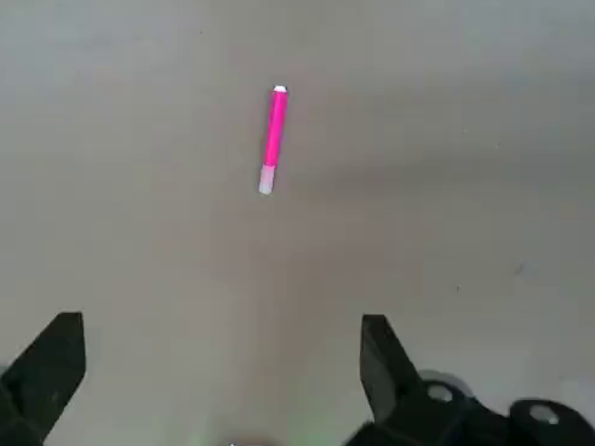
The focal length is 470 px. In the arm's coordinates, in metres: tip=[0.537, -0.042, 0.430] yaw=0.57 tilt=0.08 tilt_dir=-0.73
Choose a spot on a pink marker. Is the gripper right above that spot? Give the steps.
Pink marker: at (276, 114)
Where the gripper would land: (242, 140)
Offset right in the picture ≈ 0.041 m
Offset up in the picture ≈ 0.033 m
Picture right, in the arm's axes = (cos(yaw), sin(yaw)) = (cos(0.57), sin(0.57)) = (0.842, 0.540)
Picture up, in the arm's axes = (-sin(yaw), cos(yaw)) = (-0.540, 0.842)
Move = offset right × picture right + offset up × picture up = 0.041 × (0.842, 0.540) + 0.033 × (-0.540, 0.842) = (0.017, 0.050) m
Goal = tip + move = (0.537, -0.042) + (0.017, 0.050) = (0.554, 0.008) m
Length of the move = √(0.017² + 0.050²) = 0.053 m
Lined up (within 0.02 m)? 0.053 ≥ 0.02, so no
